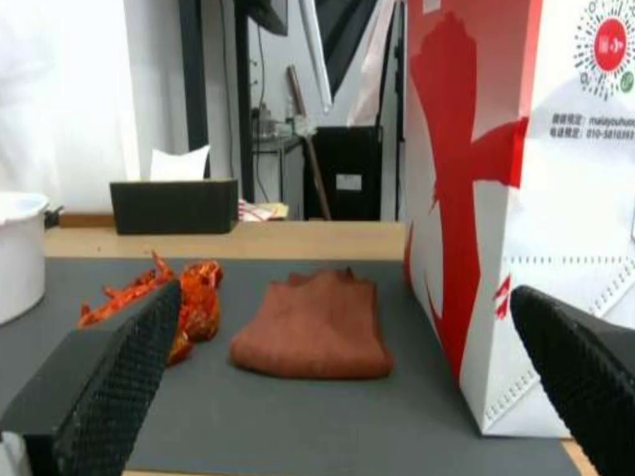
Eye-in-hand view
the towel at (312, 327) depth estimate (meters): 0.387
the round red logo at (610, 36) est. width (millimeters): 18
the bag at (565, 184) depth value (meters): 0.247
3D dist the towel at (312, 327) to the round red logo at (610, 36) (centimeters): 27.0
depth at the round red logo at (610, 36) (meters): 0.226
